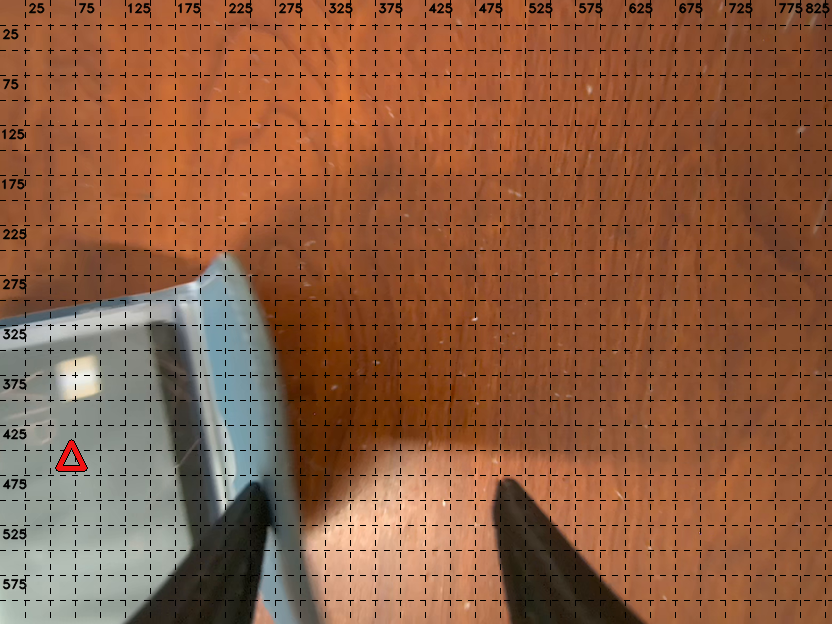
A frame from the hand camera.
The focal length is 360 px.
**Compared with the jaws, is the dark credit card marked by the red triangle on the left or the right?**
Left

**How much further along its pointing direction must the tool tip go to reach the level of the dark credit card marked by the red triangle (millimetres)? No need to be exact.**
~19 millimeters

